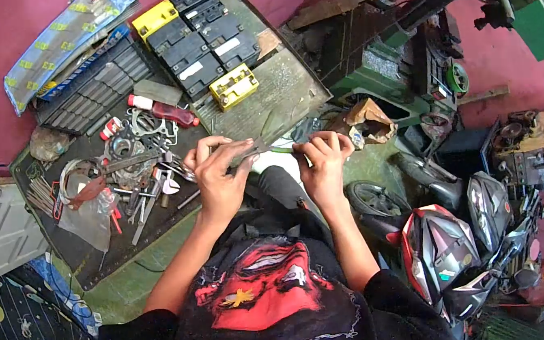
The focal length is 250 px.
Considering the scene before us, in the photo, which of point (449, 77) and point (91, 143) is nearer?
point (91, 143)

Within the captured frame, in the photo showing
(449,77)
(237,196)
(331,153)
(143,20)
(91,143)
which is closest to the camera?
(237,196)

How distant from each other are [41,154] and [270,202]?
68.5cm

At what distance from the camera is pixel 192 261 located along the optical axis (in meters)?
0.381

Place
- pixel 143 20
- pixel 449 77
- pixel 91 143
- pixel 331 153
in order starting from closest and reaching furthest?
pixel 331 153 < pixel 143 20 < pixel 91 143 < pixel 449 77

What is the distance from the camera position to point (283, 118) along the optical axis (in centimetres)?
69.9

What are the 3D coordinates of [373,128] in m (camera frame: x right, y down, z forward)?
(0.559, -0.214, 1.271)

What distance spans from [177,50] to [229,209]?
42.0 cm

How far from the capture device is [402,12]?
854mm

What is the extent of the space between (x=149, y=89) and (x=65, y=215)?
47.4cm

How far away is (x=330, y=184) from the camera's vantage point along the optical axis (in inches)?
16.39

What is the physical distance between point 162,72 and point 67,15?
12.85 inches

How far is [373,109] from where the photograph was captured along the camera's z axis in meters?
1.094

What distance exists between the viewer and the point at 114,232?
585 millimetres

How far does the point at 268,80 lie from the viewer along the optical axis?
694 millimetres

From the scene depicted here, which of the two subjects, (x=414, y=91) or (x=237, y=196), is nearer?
(x=237, y=196)

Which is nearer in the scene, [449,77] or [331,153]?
[331,153]

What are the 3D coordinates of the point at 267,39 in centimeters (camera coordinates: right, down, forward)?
(-0.6, -39.3, 68.8)

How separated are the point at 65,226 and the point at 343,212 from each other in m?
0.762

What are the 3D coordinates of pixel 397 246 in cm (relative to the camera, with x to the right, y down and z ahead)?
(64.2, 39.3, 111.0)

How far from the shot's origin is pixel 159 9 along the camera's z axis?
19.29 inches

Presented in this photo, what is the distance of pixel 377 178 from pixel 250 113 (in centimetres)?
118.7

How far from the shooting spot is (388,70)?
1.004 meters
